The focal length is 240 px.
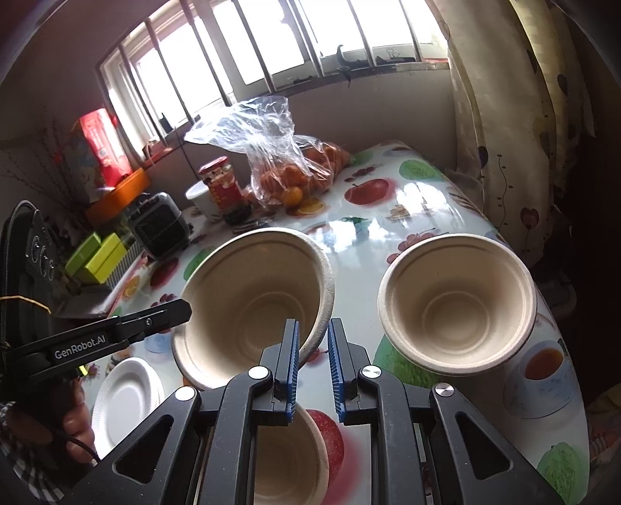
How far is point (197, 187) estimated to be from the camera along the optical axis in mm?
504

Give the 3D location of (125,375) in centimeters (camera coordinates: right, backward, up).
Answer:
(-27.2, -24.5, -16.3)

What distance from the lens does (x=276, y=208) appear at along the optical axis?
459 millimetres

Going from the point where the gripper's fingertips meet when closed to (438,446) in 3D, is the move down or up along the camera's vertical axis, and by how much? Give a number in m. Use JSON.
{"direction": "down", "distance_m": 0.018}

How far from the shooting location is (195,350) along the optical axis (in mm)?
154

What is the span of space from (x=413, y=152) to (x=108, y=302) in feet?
2.855

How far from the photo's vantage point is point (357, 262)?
0.289 m

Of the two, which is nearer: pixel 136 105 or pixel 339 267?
pixel 339 267

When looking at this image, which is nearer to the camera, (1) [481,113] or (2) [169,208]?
(1) [481,113]

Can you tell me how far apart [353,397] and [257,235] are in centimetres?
14.9

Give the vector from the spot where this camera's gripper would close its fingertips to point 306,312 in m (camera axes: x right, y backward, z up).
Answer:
(-0.004, -0.052, 0.000)

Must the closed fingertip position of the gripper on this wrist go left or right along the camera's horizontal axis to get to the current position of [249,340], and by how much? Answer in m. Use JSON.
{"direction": "left", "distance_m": 0.051}

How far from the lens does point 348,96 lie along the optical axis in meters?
0.506

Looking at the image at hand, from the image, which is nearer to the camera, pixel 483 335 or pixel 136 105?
pixel 483 335

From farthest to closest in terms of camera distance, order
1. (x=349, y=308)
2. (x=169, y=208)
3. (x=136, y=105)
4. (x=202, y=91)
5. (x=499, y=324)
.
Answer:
(x=136, y=105), (x=202, y=91), (x=169, y=208), (x=349, y=308), (x=499, y=324)

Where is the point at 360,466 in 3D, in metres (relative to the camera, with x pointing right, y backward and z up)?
(0.038, -0.129, -0.152)

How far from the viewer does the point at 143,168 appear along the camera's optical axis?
672mm

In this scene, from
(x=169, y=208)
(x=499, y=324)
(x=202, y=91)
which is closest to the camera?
(x=499, y=324)

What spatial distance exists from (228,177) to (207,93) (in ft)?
1.324

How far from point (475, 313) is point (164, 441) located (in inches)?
9.20

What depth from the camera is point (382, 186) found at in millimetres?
393

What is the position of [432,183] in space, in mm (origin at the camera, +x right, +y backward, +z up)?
(202, -341, 134)

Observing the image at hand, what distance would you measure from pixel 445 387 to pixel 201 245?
492 millimetres

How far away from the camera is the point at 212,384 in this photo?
12.9cm

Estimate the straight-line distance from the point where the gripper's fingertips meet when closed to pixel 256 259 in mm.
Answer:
90

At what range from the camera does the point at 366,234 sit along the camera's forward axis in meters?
0.320

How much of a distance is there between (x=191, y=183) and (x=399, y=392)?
85.4 centimetres
